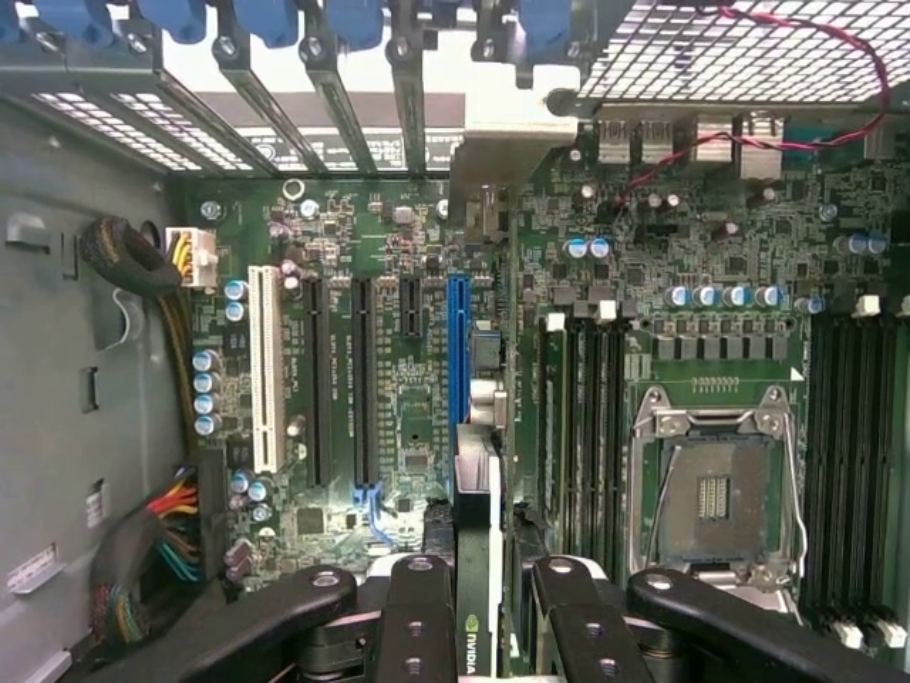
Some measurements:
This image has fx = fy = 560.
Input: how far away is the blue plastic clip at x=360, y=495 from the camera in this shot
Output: ~23.5 cm
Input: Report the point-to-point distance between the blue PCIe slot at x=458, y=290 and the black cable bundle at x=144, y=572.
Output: ~15.5 cm
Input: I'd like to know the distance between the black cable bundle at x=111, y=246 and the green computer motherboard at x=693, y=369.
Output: ~23.1 cm
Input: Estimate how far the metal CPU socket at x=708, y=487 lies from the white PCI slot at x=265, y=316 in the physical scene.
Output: ~20.9 cm
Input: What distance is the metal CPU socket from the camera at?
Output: ~25.3 cm
